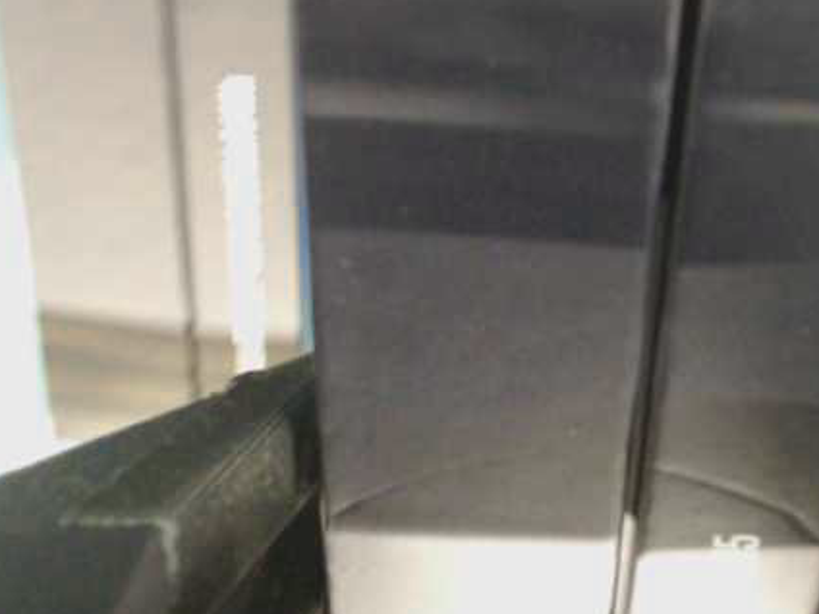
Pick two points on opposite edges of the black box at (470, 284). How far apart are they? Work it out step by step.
Real size ≈ 2.7 cm
Edge pixels: (313, 284), (646, 284)
Size in the image = 646 - 313 = 333 px
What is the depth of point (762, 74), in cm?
9.3
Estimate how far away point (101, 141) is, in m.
0.220
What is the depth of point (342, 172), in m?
0.098
